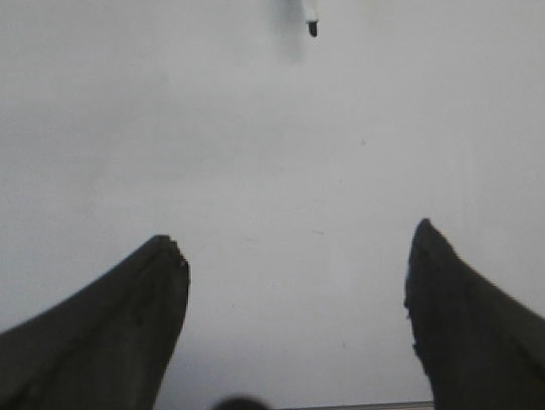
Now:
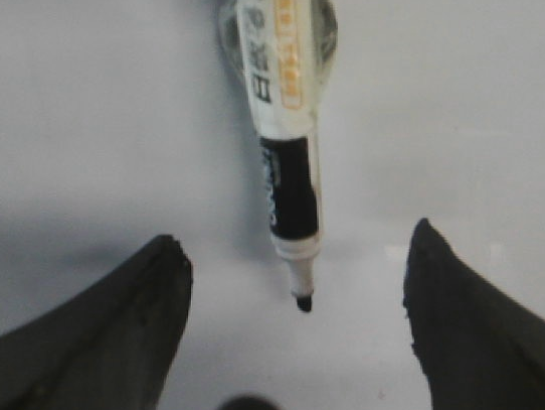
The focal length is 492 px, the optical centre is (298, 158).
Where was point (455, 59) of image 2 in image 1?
out of view
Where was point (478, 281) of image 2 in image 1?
on the gripper
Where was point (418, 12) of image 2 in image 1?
out of view
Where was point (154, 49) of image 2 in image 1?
out of view
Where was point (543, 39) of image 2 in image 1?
out of view
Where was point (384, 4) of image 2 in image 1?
out of view
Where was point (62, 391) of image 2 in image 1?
on the gripper
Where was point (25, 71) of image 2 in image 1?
out of view
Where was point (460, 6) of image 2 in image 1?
out of view
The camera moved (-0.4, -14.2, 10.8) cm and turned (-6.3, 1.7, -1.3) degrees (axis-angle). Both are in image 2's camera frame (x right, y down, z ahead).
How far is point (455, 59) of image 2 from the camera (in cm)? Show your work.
In image 1: out of view, so can't triangulate
Depth ≈ 14.4 cm
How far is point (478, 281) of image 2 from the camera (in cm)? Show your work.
In image 1: it moves with the camera, so can't triangulate
Depth ≈ 9.3 cm
